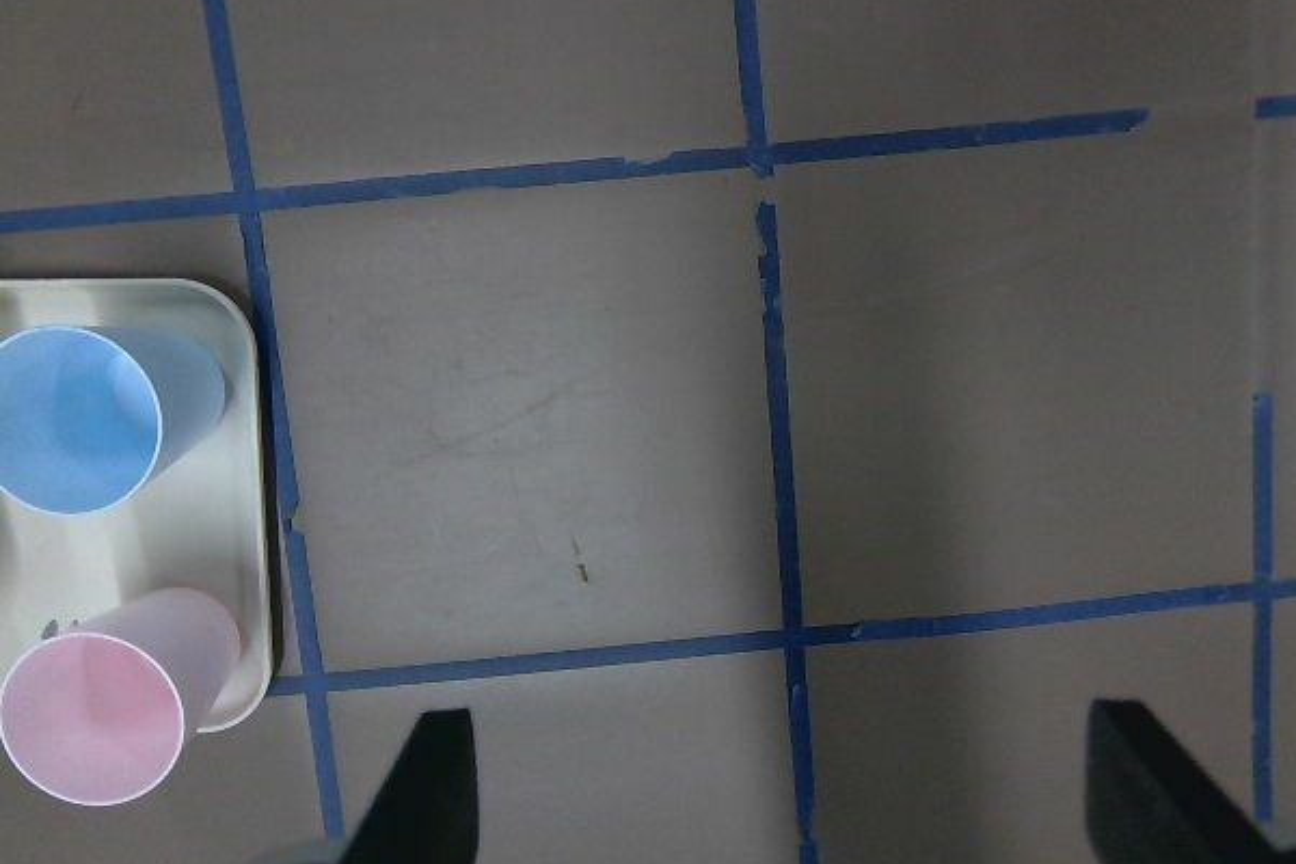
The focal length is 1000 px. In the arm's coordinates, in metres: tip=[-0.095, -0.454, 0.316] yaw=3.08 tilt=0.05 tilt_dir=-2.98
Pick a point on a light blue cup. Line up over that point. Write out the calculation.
Light blue cup: pixel (102, 405)
Going straight down, the gripper lands at: (698, 415)
Offset right in the picture ≈ -0.279 m
Offset up in the picture ≈ 0.016 m
Picture right, in the arm's axes = (cos(yaw), sin(yaw)) = (cos(3.08), sin(3.08)) = (-0.998, 0.062)
Picture up, in the arm's axes = (-sin(yaw), cos(yaw)) = (-0.062, -0.998)
Move = offset right × picture right + offset up × picture up = -0.279 × (-0.998, 0.062) + 0.016 × (-0.062, -0.998) = (0.277, -0.033) m
New position = tip + move = (-0.095, -0.454) + (0.277, -0.033) = (0.182, -0.487) m
Length of the move = √(0.277² + (-0.033)²) = 0.279 m
Lined up before the move (within 0.02 m)? 0.279 ≥ 0.02, so no
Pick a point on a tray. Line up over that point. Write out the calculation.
Tray: pixel (195, 530)
Going straight down, the gripper lands at: (698, 415)
Offset right in the picture ≈ -0.248 m
Offset up in the picture ≈ -0.050 m
Picture right, in the arm's axes = (cos(yaw), sin(yaw)) = (cos(3.08), sin(3.08)) = (-0.998, 0.062)
Picture up, in the arm's axes = (-sin(yaw), cos(yaw)) = (-0.062, -0.998)
Move = offset right × picture right + offset up × picture up = -0.248 × (-0.998, 0.062) + (-0.050) × (-0.062, -0.998) = (0.251, 0.035) m
New position = tip + move = (-0.095, -0.454) + (0.251, 0.035) = (0.156, -0.419) m
Length of the move = √(0.251² + 0.035²) = 0.253 m
Lined up before the move (within 0.02 m)? 0.253 ≥ 0.02, so no
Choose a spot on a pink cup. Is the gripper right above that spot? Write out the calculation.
Pink cup: pixel (102, 703)
Going straight down, the gripper lands at: (698, 415)
Offset right in the picture ≈ -0.287 m
Offset up in the picture ≈ -0.126 m
Picture right, in the arm's axes = (cos(yaw), sin(yaw)) = (cos(3.08), sin(3.08)) = (-0.998, 0.062)
Picture up, in the arm's axes = (-sin(yaw), cos(yaw)) = (-0.062, -0.998)
Move = offset right × picture right + offset up × picture up = -0.287 × (-0.998, 0.062) + (-0.126) × (-0.062, -0.998) = (0.294, 0.108) m
New position = tip + move = (-0.095, -0.454) + (0.294, 0.108) = (0.199, -0.346) m
Length of the move = √(0.294² + 0.108²) = 0.313 m
Lined up (within 0.02 m)? 0.313 ≥ 0.02, so no
